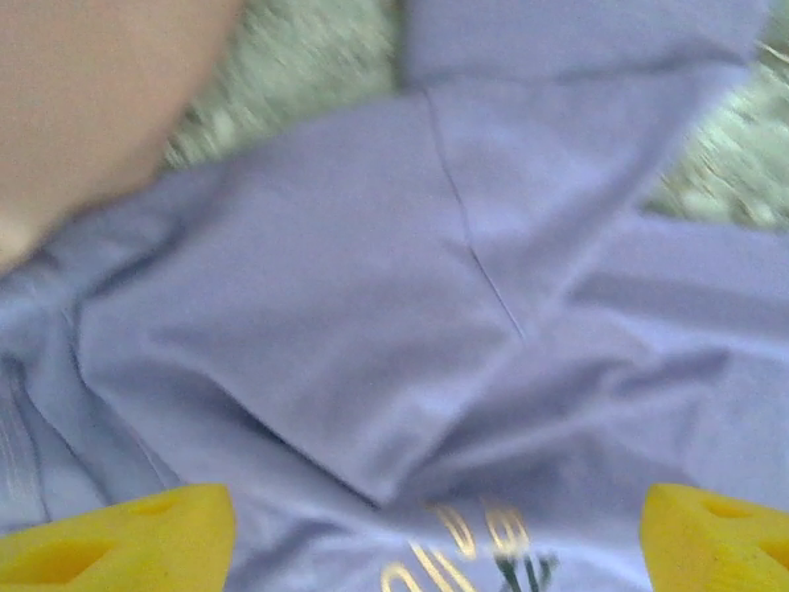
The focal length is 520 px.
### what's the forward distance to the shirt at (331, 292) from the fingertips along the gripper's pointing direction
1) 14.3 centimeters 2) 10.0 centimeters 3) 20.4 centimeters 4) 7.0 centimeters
2)

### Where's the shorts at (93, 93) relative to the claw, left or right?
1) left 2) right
1)

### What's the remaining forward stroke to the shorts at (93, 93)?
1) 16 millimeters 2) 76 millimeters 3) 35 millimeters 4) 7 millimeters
2)

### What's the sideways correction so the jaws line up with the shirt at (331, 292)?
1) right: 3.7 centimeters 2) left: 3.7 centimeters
2)

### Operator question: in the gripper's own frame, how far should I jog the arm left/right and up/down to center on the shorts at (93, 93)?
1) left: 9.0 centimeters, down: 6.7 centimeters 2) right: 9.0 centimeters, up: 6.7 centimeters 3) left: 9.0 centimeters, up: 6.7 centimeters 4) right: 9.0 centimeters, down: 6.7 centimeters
3)

